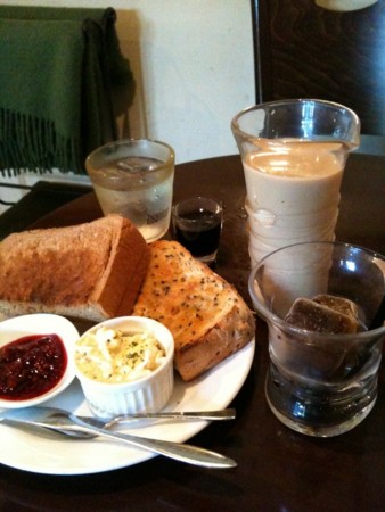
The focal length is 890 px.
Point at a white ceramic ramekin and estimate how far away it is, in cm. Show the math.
Pixel: (133, 389)
Endpoints: (109, 416), (162, 324)
Span in pixels = √((162 − 109)² + (416 − 324)²) = 106 px
Physical span ≈ 6.7 cm
Depth = focal length × physical span ÷ span in pixels = 890 × 6.7 ÷ 106 = 56.3 cm
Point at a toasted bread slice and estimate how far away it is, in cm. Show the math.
Pixel: (194, 308)
Endpoints: (150, 245), (226, 356)
Span in pixels = √((226 − 150)² + (356 − 245)²) = 135 px
Physical span ≈ 9.5 cm
Depth = focal length × physical span ÷ span in pixels = 890 × 9.5 ÷ 135 = 62.6 cm
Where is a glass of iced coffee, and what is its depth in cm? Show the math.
Pixel: (293, 170)
Endpoints: (253, 265), (306, 99)
Span in pixels = √((306 − 253)² + (265 − 99)²) = 174 px
Physical span ≈ 12.3 cm
Depth = focal length × physical span ÷ span in pixels = 890 × 12.3 ÷ 174 = 62.9 cm
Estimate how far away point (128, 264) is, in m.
0.675
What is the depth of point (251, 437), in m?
0.554
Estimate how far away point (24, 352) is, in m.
0.607
